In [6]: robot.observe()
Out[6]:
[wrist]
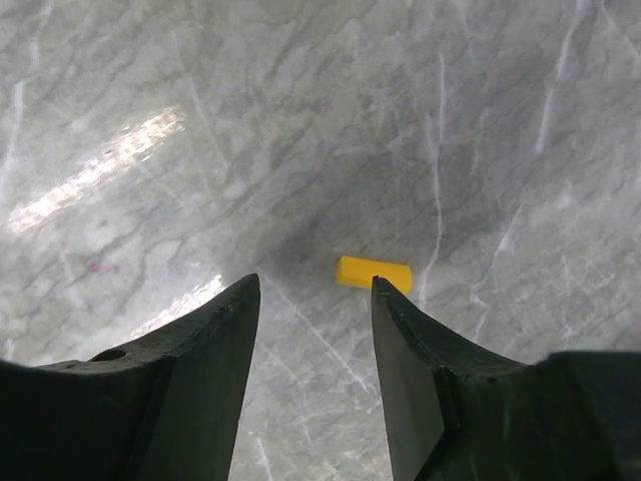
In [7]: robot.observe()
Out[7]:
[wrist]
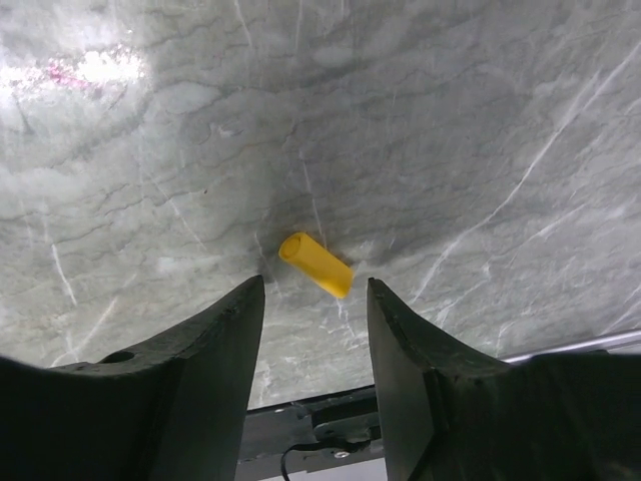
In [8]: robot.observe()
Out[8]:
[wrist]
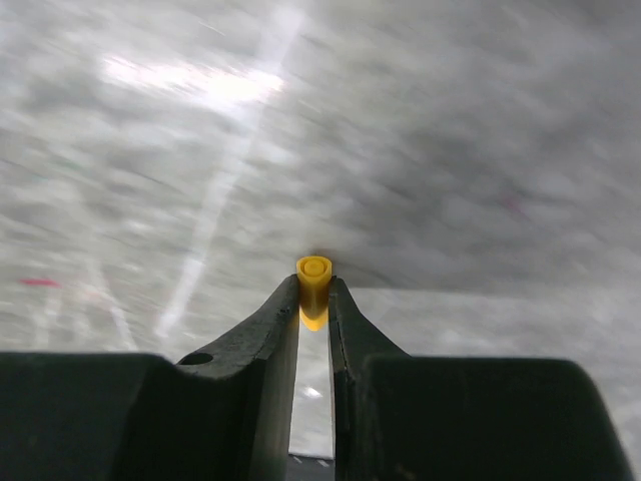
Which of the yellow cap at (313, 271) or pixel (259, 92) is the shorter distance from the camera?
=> pixel (259, 92)
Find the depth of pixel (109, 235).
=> 0.152 metres
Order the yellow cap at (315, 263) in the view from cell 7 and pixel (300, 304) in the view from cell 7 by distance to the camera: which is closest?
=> the yellow cap at (315, 263) in the view from cell 7
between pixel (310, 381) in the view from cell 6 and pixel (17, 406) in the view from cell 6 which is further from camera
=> pixel (310, 381) in the view from cell 6
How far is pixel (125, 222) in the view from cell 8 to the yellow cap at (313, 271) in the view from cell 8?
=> 0.073 metres
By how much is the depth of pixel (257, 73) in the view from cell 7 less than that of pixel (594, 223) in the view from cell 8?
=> 0.029 metres
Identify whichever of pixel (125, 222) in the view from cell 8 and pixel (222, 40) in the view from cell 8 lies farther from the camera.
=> pixel (125, 222) in the view from cell 8
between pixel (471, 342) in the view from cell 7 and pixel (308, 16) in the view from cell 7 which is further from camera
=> pixel (471, 342) in the view from cell 7
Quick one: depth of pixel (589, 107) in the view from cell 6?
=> 0.158 metres
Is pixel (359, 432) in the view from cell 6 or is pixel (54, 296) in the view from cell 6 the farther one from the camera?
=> pixel (359, 432) in the view from cell 6
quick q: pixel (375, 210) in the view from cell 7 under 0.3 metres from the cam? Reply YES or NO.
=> YES
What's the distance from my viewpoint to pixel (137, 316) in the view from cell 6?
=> 0.169 metres
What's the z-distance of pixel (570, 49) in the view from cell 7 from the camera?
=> 0.110 metres
